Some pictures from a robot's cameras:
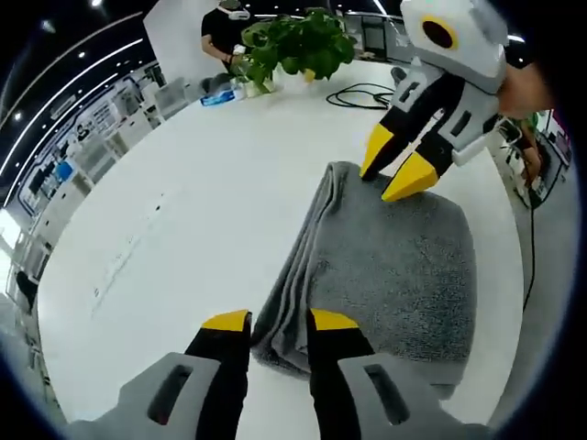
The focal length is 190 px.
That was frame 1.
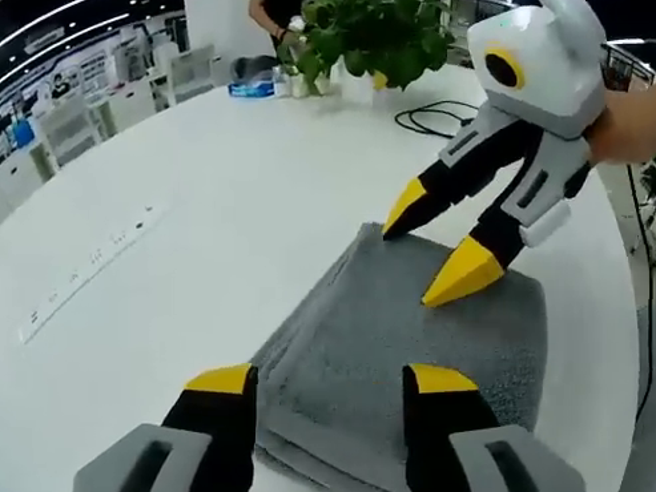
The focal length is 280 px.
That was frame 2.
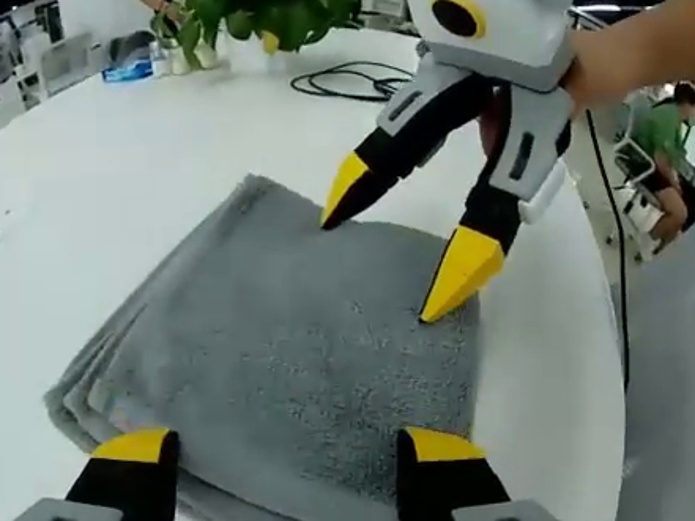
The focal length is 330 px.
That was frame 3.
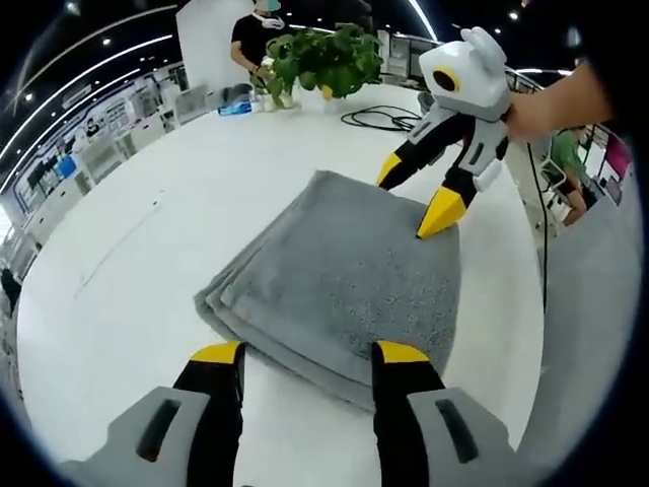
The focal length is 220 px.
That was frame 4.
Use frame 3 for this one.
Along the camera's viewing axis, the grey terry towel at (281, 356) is 13.7 cm out.
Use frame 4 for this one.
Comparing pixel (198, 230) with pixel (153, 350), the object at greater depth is pixel (198, 230).
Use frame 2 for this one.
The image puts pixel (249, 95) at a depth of 69.6 cm.
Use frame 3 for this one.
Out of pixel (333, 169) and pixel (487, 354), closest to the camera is pixel (487, 354).
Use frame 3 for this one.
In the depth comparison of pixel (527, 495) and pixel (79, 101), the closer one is pixel (527, 495).
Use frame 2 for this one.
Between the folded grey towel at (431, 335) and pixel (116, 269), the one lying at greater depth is pixel (116, 269).
